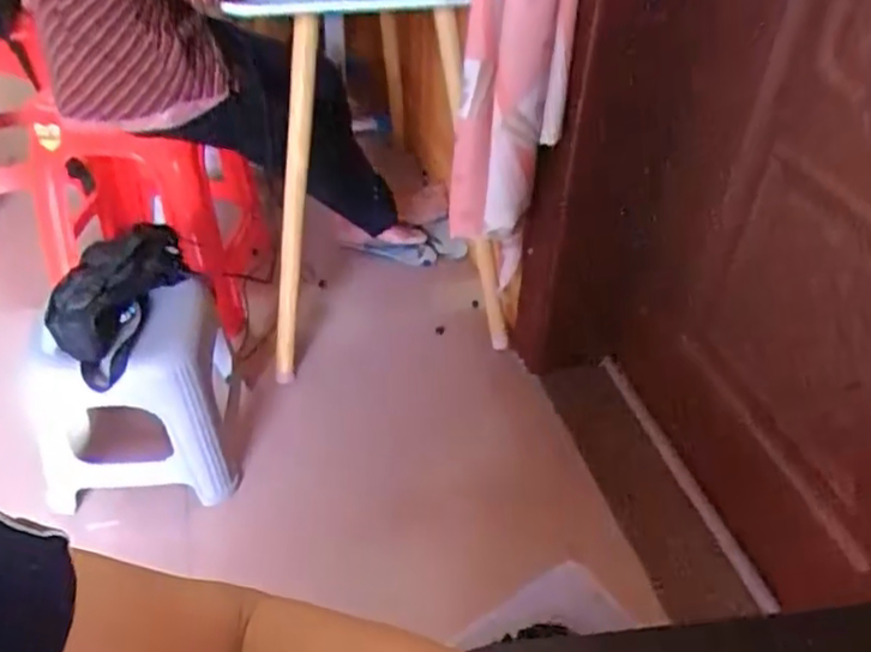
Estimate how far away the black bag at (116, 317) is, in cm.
119.5
